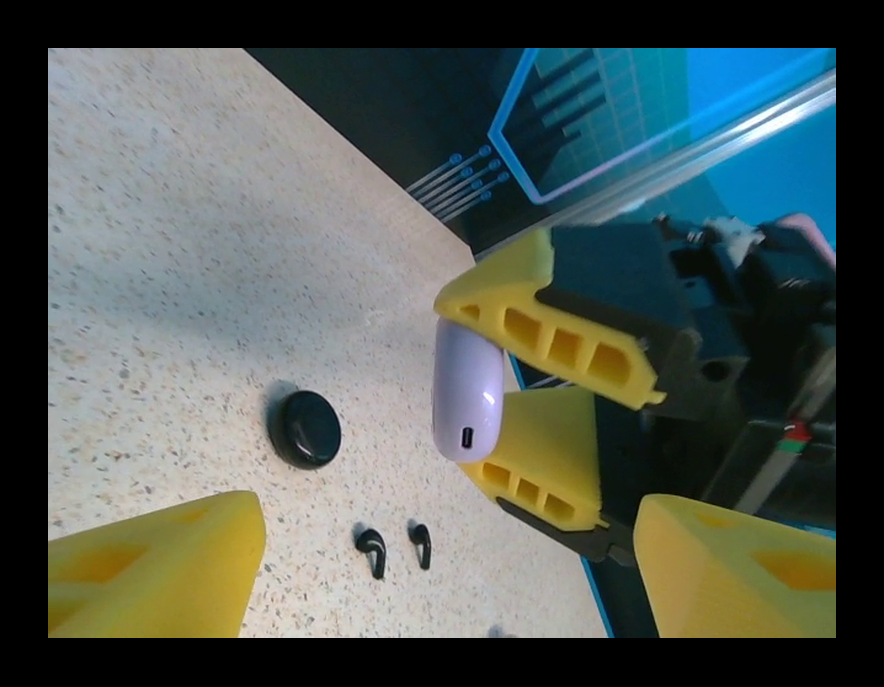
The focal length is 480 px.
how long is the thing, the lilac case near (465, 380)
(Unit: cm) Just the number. 3.9
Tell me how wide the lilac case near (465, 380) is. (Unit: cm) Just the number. 2.0
